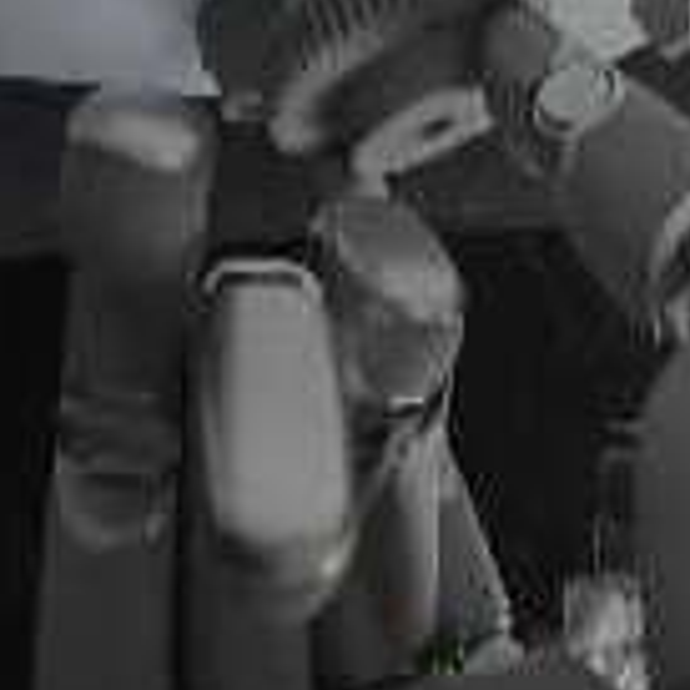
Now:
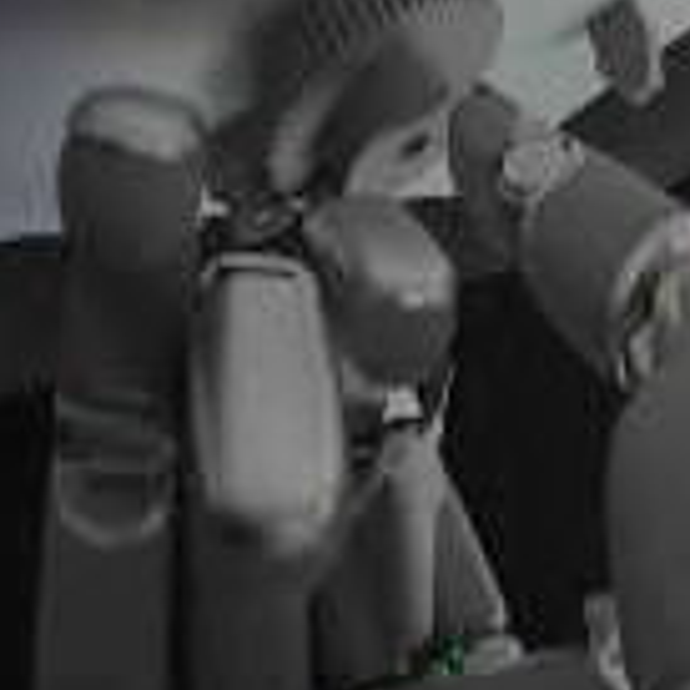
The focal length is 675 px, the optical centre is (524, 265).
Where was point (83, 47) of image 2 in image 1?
out of view
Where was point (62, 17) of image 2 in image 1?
out of view
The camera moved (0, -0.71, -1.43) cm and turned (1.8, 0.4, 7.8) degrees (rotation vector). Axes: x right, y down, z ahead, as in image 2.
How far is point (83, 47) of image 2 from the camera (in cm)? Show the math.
Same point in image 1: out of view, so can't triangulate
Estimated depth ≈ 10.0 cm
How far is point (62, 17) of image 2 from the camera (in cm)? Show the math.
Same point in image 1: out of view, so can't triangulate
Estimated depth ≈ 9.2 cm
